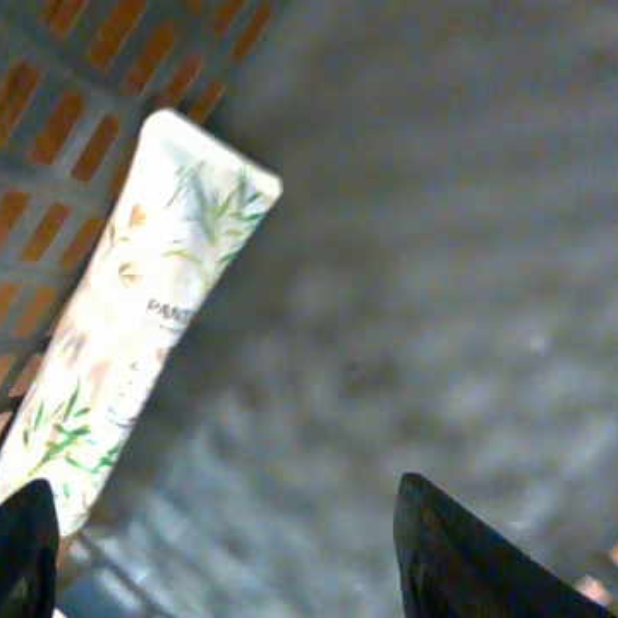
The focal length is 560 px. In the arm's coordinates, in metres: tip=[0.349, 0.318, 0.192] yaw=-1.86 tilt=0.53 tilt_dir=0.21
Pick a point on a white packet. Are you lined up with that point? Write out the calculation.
White packet: pixel (199, 194)
Spot straight below the gripper: (324, 389)
Gap right in the picture ≈ -0.044 m
Gap up in the picture ≈ 0.080 m
Picture right, in the arm's axes = (cos(yaw), sin(yaw)) = (cos(-1.86), sin(-1.86)) = (-0.285, -0.958)
Picture up, in the arm's axes = (-sin(yaw), cos(yaw)) = (0.958, -0.285)
Move = gap right × picture right + gap up × picture up = -0.044 × (-0.285, -0.958) + 0.080 × (0.958, -0.285) = (0.089, 0.019) m
New position = tip + move = (0.349, 0.318) + (0.089, 0.019) = (0.438, 0.337) m
Distance to move = √(0.089² + 0.019²) = 0.091 m
Lined up (within 0.02 m)? 0.091 ≥ 0.02, so no
